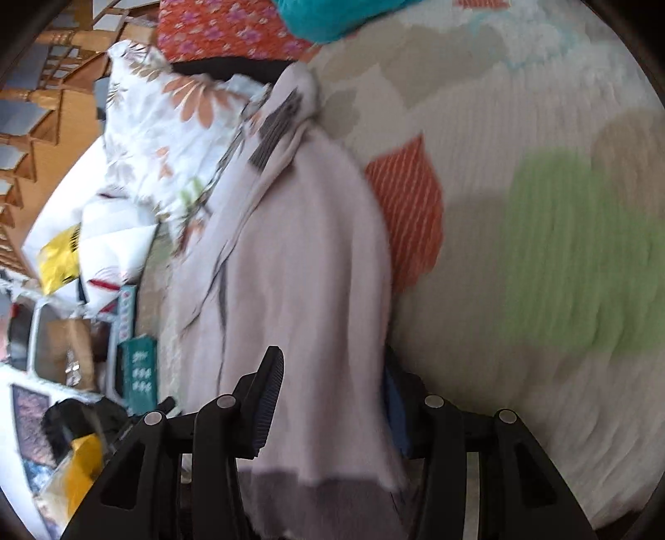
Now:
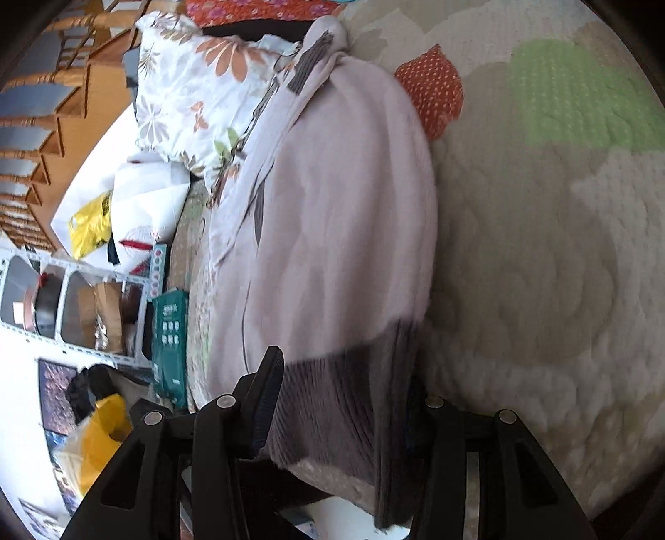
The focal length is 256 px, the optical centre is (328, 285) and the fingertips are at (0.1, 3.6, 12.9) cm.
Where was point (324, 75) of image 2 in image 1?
[288, 157]
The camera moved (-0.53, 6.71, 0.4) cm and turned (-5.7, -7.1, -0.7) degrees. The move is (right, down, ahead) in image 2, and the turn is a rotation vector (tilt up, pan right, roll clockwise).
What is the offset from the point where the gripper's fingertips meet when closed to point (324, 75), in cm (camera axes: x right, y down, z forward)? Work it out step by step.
In image 1: (288, 157)
Lens distortion: too large to triangulate
Depth ≈ 17.5 cm
Right of the camera ≈ -0.4 cm
Down from the camera ≈ -19.1 cm
From the fingertips = (right, down, depth) − fingertips = (-0.4, -19.1, 17.5) − (0.1, 3.6, 12.9) = (-0.5, -22.7, 4.6) cm
Would the fingertips close on that exact spot? no
